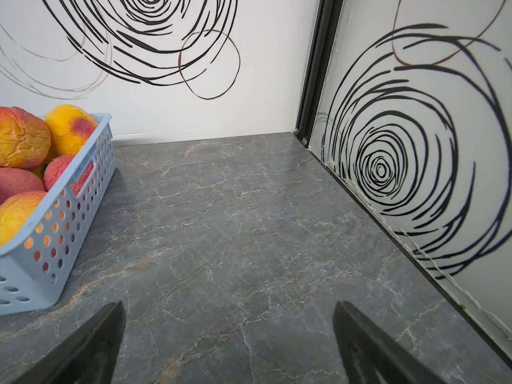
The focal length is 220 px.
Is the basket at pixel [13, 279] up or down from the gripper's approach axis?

Down

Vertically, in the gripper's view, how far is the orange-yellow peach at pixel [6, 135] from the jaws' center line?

Up: 0.032 m

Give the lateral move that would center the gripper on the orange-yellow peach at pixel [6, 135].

Left: 0.234 m

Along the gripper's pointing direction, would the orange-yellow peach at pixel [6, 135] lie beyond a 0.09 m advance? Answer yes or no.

Yes

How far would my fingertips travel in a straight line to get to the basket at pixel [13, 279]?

0.178 m

